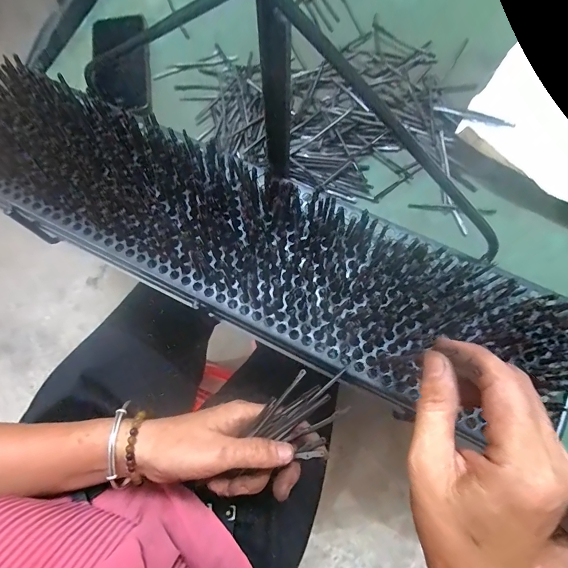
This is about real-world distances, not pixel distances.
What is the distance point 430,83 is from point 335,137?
15.4cm

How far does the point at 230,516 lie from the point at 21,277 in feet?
3.67

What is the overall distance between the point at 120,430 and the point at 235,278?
15.0cm

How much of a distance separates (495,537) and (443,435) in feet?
0.15

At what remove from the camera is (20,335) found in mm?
995

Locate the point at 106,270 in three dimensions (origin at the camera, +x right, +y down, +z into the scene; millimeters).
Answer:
(-561, -36, 1059)

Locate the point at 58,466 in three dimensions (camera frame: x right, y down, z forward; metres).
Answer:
(-0.169, 0.138, 0.235)

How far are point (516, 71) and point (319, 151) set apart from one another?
0.28 metres

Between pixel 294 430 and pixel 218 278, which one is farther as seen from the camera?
pixel 218 278

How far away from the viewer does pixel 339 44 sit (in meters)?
0.51

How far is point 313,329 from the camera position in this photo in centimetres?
28.3

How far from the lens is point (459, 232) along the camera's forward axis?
407 millimetres

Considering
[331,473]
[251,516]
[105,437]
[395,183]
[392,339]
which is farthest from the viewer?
[331,473]

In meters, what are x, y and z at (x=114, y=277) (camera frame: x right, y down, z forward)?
(-0.539, -0.014, 1.063)

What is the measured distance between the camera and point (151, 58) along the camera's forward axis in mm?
494

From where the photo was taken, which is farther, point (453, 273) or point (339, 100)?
point (339, 100)

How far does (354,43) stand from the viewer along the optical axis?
506 mm

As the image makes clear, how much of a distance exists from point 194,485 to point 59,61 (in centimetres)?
59.9

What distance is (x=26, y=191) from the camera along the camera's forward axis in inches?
12.70

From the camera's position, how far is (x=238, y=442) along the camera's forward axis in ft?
0.78

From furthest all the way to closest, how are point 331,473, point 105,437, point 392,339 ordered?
point 331,473 > point 392,339 > point 105,437

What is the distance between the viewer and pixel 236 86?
18.56 inches

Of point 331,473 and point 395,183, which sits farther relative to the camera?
point 331,473
